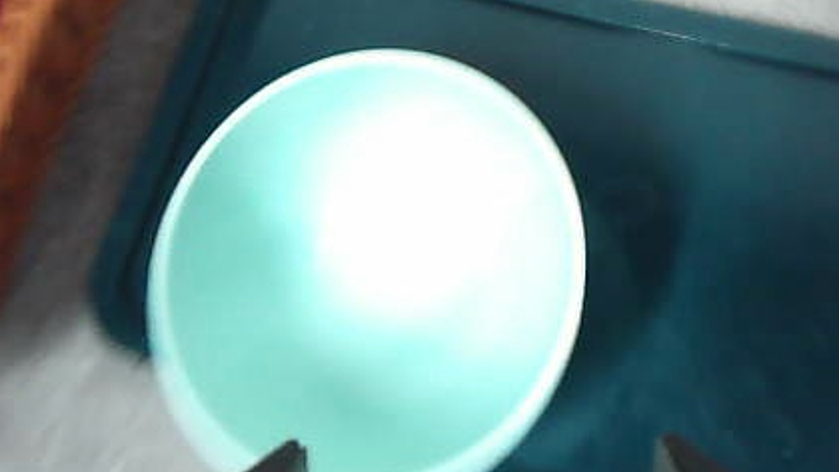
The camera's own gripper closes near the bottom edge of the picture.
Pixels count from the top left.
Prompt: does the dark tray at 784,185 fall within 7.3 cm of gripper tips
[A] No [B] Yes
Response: [A]

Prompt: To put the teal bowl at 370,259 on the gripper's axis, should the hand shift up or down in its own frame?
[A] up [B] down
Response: [B]

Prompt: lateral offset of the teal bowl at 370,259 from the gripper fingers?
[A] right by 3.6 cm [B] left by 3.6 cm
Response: [B]

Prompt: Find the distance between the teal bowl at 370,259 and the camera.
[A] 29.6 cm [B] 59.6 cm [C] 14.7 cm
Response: [A]

